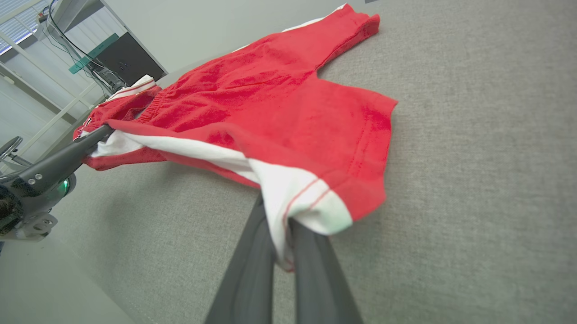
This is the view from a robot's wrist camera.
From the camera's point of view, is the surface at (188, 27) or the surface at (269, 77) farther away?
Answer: The surface at (188, 27).
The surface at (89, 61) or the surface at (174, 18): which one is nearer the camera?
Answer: The surface at (174, 18).
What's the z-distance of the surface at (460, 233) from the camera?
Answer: 11.0 cm.
